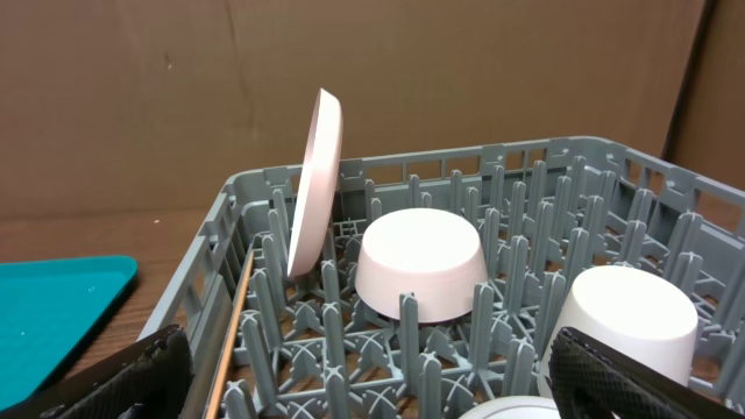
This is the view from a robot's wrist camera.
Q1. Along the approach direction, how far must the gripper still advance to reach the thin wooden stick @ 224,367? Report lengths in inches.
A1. Approximately 5.7in.

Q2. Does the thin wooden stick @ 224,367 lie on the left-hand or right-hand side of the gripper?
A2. Left.

